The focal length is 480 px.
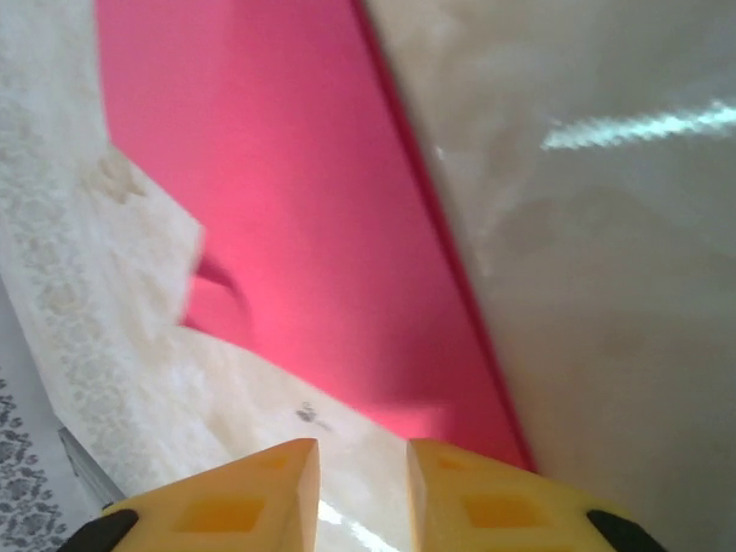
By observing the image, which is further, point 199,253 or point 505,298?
point 199,253

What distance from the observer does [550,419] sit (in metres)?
0.084

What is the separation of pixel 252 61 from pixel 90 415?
0.419 m

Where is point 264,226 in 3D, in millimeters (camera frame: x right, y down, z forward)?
(-27, -13, 123)

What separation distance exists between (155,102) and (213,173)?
35mm

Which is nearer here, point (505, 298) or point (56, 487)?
point (505, 298)

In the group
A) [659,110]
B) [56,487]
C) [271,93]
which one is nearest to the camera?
[659,110]

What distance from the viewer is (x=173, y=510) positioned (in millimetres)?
64

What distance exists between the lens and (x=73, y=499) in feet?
2.189

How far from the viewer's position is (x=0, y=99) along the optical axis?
11.26 inches

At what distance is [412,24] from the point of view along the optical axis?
79 millimetres

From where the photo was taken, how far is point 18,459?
2.042ft

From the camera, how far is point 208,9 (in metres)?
0.111

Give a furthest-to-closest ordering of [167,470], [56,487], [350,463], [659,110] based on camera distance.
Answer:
[56,487]
[167,470]
[350,463]
[659,110]

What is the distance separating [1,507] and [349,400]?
74.2 centimetres

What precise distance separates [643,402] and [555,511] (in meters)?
0.022

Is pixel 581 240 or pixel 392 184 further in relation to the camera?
pixel 392 184

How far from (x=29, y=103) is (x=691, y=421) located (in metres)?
0.308

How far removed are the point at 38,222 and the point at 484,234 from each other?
1.128 feet

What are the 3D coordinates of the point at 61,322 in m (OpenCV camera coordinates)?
(-0.245, 0.037, 0.373)

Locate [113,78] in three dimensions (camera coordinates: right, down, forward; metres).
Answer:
(-0.087, -0.068, 0.161)

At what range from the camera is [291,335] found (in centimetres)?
13.1

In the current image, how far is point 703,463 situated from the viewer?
0.068 metres
